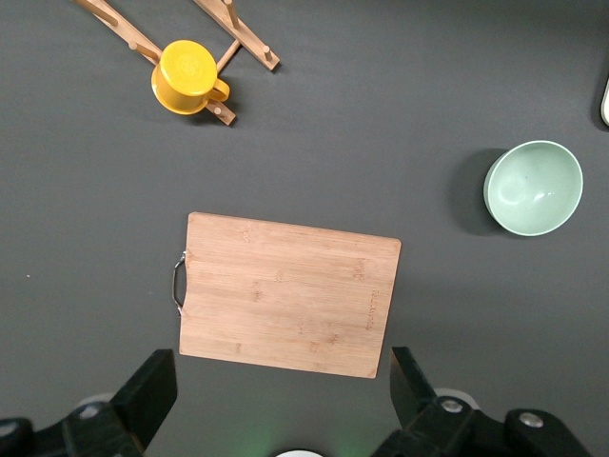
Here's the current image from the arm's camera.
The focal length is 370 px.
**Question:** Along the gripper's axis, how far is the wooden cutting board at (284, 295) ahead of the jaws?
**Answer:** Close to 41.6 cm.

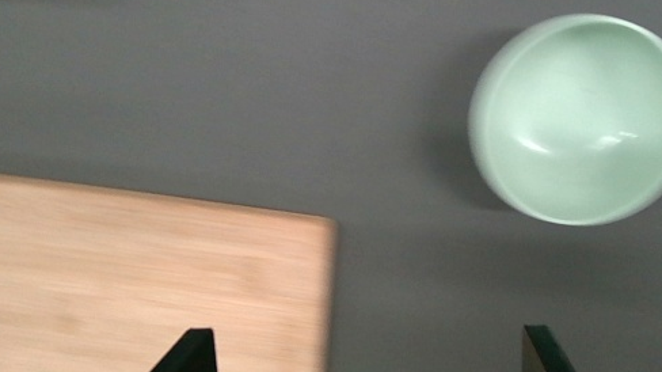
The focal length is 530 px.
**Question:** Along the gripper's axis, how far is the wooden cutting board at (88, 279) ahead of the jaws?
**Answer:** Close to 25.5 cm.

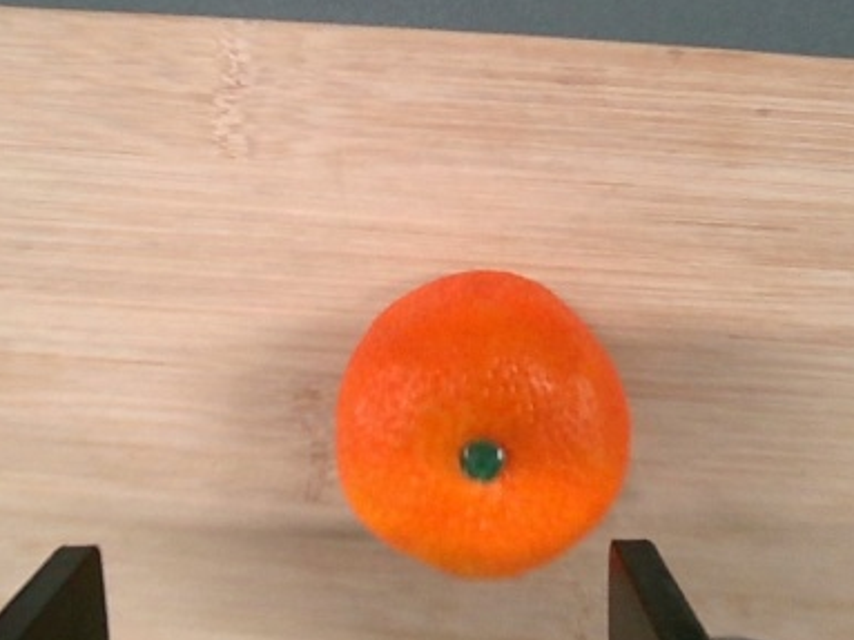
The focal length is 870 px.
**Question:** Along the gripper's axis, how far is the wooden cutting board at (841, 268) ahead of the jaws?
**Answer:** Close to 6.4 cm.

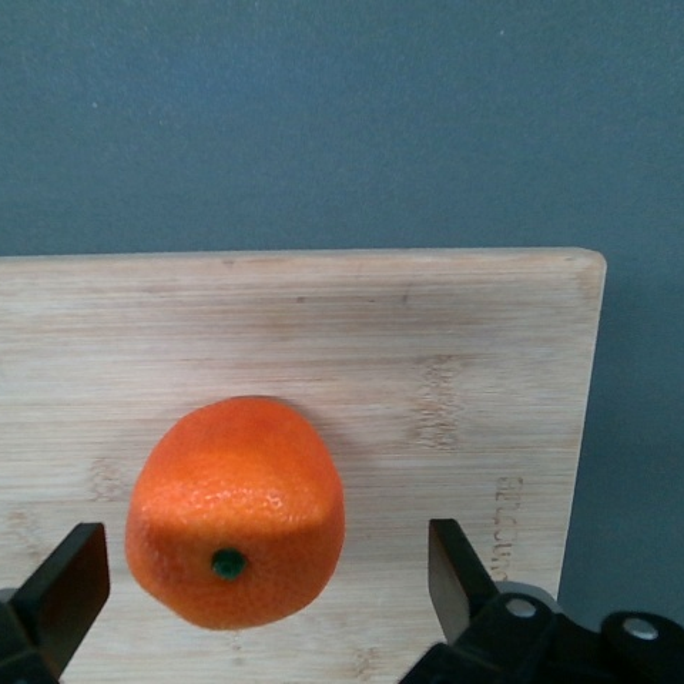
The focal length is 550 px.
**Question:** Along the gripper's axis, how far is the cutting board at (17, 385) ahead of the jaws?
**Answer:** Close to 3.4 cm.

